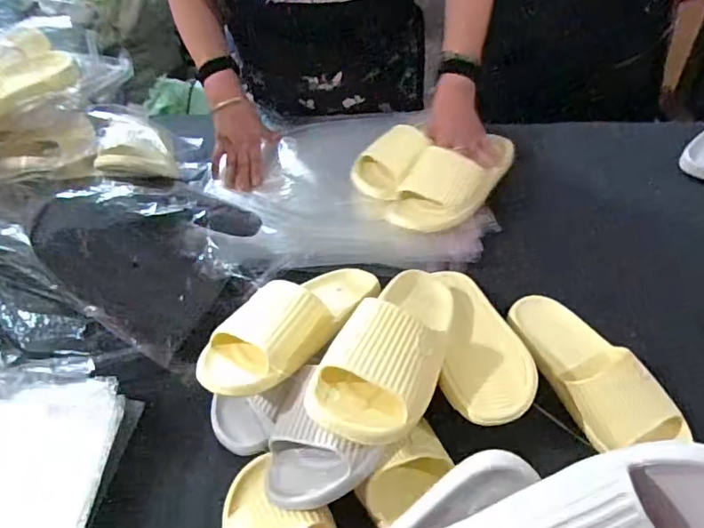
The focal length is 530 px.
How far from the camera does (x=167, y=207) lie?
26.77 inches

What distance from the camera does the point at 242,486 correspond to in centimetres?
54.2

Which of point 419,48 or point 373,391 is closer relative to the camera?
point 373,391

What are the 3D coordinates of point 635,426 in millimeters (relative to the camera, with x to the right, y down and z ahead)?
(297, 170, 558)

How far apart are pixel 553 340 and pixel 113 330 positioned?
53.2cm

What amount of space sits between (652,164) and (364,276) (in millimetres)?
579

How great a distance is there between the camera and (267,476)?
0.53 metres

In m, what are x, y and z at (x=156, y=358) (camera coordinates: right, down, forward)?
(-0.233, 0.113, 0.636)

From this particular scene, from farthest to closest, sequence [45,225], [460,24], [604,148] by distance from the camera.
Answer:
1. [604,148]
2. [460,24]
3. [45,225]

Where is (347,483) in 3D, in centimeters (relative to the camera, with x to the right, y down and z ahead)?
(-0.4, 20.0, 48.6)

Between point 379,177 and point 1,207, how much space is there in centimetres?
50.2

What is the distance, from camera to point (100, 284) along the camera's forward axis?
0.64 metres

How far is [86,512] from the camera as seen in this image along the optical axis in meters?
0.53

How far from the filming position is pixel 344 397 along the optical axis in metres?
0.49

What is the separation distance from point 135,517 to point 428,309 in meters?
0.38

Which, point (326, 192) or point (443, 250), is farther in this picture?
point (326, 192)

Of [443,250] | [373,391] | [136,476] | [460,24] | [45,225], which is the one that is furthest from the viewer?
[460,24]

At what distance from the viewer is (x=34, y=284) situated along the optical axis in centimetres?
66.4

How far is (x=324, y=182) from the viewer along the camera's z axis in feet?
2.93

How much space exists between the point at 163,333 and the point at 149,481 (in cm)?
16.5

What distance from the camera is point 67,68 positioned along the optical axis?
0.73m

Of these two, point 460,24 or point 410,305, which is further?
point 460,24

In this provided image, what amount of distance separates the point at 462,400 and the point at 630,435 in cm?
18.6
